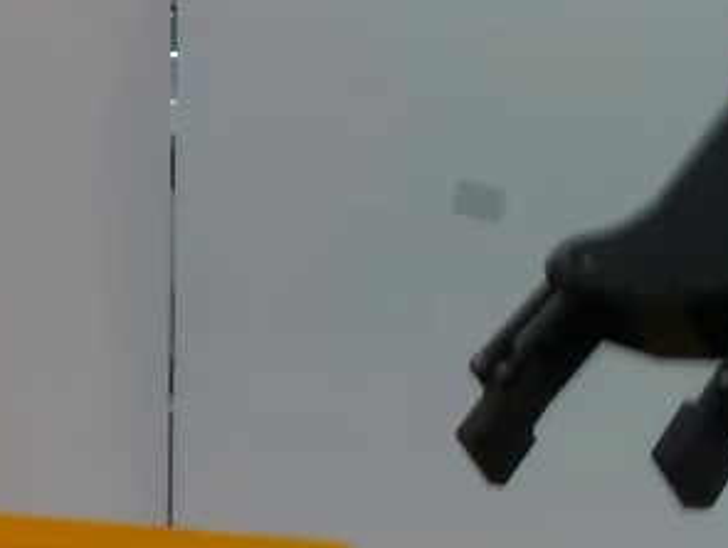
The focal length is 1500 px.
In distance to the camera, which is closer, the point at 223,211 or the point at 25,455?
the point at 25,455

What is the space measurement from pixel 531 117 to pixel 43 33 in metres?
0.274

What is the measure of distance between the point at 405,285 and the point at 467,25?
15.5 cm

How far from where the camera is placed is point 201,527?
923mm

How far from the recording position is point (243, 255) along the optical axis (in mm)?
911

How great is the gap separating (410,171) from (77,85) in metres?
0.195

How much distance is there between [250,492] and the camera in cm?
91.2

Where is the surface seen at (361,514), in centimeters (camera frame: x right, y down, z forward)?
(-0.1, 14.3, 89.0)

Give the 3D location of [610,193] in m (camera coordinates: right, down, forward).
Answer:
(0.138, -0.045, 0.840)

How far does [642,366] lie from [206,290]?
0.881 feet

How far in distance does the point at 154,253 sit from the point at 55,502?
167 millimetres

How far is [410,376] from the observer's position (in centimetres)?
87.8

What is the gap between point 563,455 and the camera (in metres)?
0.851

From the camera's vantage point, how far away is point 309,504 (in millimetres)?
900

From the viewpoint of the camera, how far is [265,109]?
2.972 ft

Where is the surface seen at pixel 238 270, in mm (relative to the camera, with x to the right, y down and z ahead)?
(-76, -2, 912)

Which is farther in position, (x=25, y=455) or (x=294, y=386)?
(x=294, y=386)

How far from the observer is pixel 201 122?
0.919 meters

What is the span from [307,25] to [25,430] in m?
0.290

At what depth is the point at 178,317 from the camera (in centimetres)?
92.4
